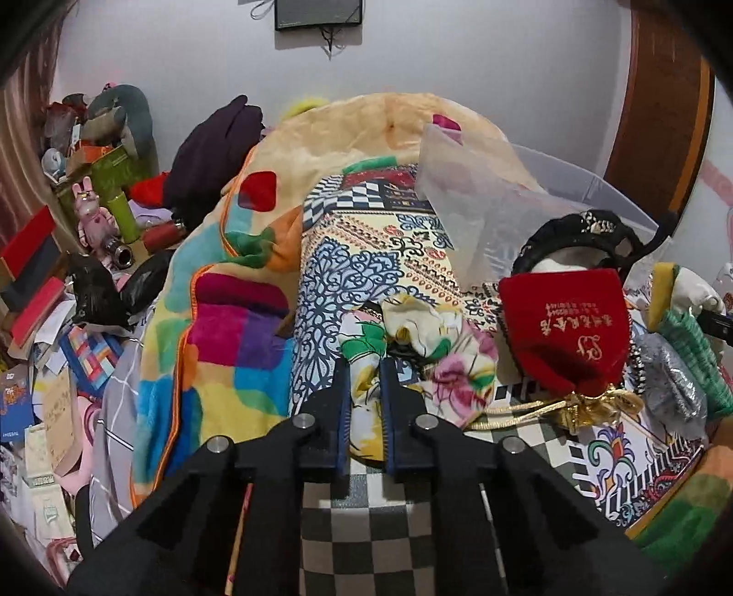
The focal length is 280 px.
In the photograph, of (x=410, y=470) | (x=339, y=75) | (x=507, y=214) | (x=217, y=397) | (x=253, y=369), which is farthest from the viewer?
(x=339, y=75)

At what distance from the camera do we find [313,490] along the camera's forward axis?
91 mm

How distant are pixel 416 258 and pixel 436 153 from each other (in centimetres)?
9.9

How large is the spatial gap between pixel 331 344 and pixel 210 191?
60.5 centimetres

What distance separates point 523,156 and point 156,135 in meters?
1.708

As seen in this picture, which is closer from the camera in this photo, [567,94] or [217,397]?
[217,397]

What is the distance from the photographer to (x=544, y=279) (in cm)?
11.9

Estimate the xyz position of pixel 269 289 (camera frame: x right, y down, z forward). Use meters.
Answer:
(-0.126, -0.009, 0.346)

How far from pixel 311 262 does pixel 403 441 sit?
154 mm

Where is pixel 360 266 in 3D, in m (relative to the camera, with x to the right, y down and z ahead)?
(-0.005, -0.020, 0.188)

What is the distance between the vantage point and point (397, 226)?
0.747 ft

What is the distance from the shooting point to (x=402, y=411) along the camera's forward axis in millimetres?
84

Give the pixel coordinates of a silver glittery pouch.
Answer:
(674, 385)

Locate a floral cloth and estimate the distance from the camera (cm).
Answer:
[431,348], 11.5 cm

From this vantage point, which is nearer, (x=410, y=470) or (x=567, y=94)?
(x=410, y=470)

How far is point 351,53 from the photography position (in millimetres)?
968

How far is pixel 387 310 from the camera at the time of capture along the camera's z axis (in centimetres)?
12.7

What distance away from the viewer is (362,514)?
0.277 feet

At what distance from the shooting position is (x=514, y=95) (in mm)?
1142

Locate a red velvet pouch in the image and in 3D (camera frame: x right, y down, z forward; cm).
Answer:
[568, 321], at (9.1, 1.1, 10.4)

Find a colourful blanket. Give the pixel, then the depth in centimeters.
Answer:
(220, 330), 31.8 centimeters
